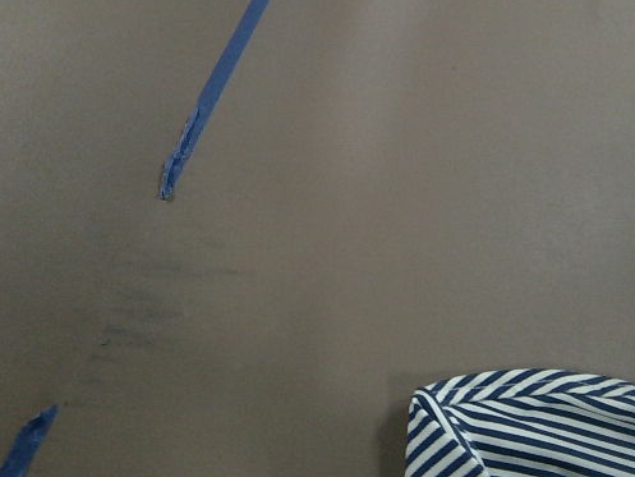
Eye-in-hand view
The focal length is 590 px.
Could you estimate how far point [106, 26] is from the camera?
13 inches.

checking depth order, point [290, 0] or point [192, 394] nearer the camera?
Point [192, 394].

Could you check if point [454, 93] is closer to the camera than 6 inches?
No.

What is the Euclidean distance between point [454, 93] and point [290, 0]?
4 inches.

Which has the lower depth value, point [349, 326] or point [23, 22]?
Point [349, 326].

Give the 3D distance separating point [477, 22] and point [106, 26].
9 inches.

